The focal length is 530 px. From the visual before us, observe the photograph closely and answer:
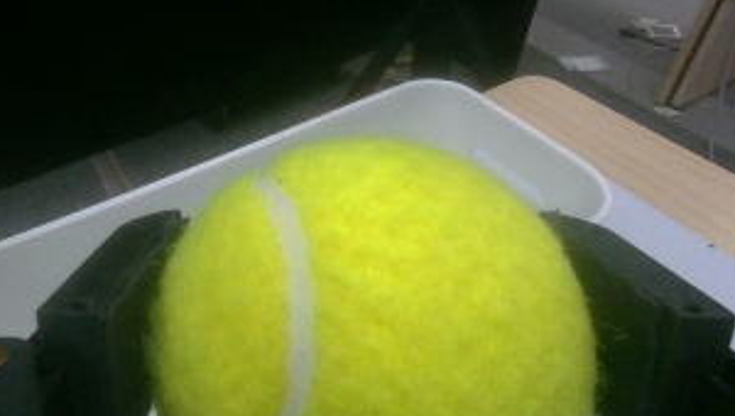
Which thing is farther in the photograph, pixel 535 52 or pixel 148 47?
pixel 535 52

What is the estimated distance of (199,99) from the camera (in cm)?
118.1

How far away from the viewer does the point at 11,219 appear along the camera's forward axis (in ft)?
3.778

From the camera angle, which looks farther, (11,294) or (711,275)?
(711,275)

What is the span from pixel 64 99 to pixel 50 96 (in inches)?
1.08

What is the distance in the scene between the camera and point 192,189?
7.47 inches

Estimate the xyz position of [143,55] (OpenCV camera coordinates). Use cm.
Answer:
(-44.8, -30.7, 102.1)

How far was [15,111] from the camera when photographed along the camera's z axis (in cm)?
93.6

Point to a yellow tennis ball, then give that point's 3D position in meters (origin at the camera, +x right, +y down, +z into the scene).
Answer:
[376, 319], at (0.001, 0.011, 0.051)

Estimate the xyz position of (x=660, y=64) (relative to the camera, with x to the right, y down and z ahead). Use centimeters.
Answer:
(91.1, -45.1, 177.2)

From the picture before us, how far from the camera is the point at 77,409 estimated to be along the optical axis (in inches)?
2.15

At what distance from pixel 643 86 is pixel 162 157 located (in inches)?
55.42

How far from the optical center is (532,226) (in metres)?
0.065

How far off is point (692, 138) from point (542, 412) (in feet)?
5.534

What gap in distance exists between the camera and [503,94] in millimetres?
447

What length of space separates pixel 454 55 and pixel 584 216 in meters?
1.297

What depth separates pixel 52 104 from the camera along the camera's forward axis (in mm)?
972

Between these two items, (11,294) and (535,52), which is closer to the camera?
(11,294)
